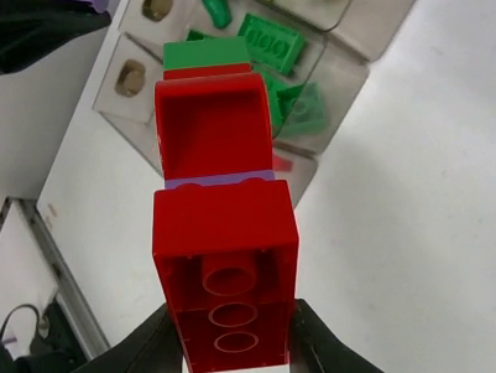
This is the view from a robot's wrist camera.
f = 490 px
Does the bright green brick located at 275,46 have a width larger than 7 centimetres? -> Nope
